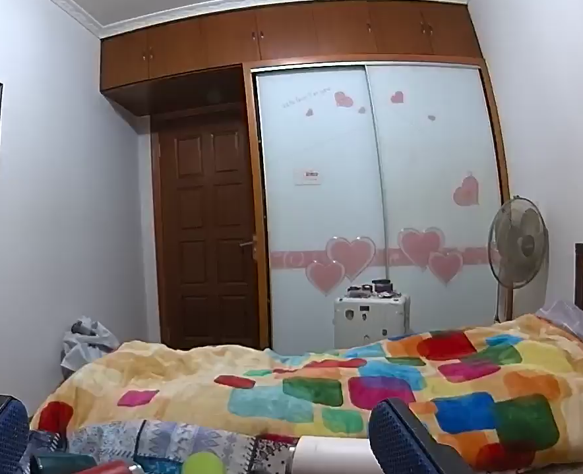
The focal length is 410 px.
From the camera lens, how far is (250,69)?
2393 millimetres

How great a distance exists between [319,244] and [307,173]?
0.418 m

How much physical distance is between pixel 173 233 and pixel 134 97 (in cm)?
108.6

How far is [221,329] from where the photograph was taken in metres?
2.970

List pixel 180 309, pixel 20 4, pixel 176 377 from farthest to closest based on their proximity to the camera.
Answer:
pixel 180 309 → pixel 20 4 → pixel 176 377

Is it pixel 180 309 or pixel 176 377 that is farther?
pixel 180 309

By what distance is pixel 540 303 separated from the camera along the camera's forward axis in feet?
6.103

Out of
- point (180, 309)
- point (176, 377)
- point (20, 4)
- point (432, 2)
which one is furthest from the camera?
point (180, 309)

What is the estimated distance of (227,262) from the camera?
298.8 centimetres

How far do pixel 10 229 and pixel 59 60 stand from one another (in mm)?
1124

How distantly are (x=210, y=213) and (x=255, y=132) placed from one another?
0.875m

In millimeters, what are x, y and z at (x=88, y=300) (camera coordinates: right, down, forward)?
(-1182, 359, 2156)

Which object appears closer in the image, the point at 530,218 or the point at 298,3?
the point at 530,218

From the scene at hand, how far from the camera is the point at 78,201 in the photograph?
7.053 ft

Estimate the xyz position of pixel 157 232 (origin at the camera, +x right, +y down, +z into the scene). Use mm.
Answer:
(-1024, -45, 3036)

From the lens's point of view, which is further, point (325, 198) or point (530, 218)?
point (325, 198)

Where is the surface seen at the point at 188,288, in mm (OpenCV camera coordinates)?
(-775, 388, 3010)

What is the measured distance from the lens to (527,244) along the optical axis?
5.660ft

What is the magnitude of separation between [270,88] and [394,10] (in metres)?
1.019

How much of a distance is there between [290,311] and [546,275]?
4.842 ft

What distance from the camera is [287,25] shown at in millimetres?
2383

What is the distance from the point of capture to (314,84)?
2393 mm

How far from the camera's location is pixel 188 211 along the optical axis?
3032mm
